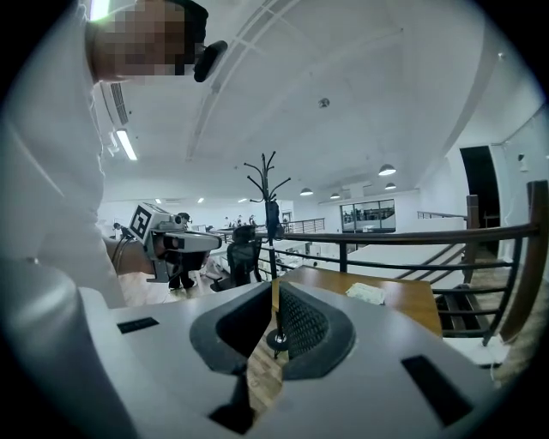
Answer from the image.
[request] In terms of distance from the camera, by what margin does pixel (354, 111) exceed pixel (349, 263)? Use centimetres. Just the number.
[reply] 133
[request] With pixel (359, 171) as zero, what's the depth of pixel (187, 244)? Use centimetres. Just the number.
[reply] -502
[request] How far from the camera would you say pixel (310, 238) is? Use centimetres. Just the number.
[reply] 121
